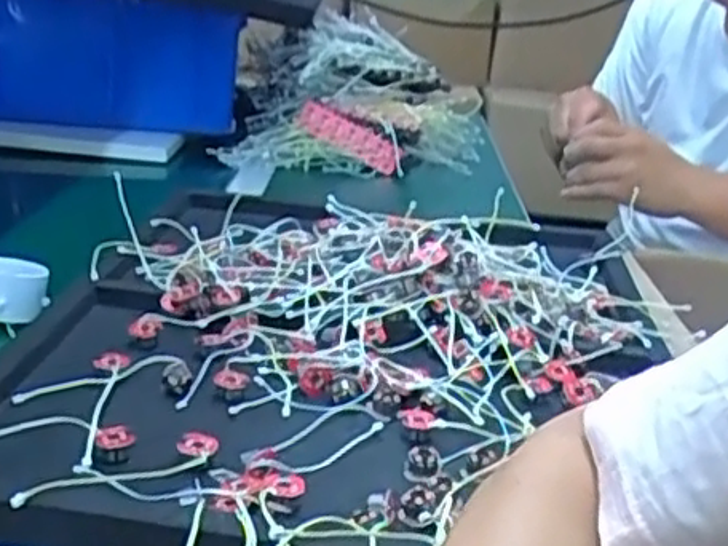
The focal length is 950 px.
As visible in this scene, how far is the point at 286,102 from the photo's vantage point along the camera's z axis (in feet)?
4.005

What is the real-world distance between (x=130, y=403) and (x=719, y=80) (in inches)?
33.96

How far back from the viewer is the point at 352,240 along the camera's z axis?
2.436 ft

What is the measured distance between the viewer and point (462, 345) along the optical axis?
64.2cm

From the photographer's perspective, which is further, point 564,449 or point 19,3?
point 19,3

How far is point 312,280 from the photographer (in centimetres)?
69.4

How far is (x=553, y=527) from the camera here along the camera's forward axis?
312 mm

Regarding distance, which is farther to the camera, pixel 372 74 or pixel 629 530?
pixel 372 74

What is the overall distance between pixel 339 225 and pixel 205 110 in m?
0.710

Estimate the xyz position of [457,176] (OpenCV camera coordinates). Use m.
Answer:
(0.122, -0.126, 1.243)

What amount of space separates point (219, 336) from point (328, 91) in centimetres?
65.6

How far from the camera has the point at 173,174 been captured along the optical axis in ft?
3.852

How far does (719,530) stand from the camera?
28.3cm

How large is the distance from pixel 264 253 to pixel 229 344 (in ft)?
0.417

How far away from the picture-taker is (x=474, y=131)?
126.8 cm

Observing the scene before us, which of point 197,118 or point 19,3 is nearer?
point 19,3

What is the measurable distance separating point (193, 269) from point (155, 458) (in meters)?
0.226

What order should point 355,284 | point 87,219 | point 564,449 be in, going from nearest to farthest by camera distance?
1. point 564,449
2. point 355,284
3. point 87,219

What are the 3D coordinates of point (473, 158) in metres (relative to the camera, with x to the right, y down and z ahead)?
(0.148, -0.155, 1.290)

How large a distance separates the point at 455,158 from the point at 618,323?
59.3cm

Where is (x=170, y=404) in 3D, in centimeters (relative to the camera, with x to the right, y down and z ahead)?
(-11.4, 7.8, 55.8)

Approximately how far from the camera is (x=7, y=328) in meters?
0.677

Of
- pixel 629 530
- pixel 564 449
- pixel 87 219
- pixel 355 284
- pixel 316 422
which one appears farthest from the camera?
pixel 87 219
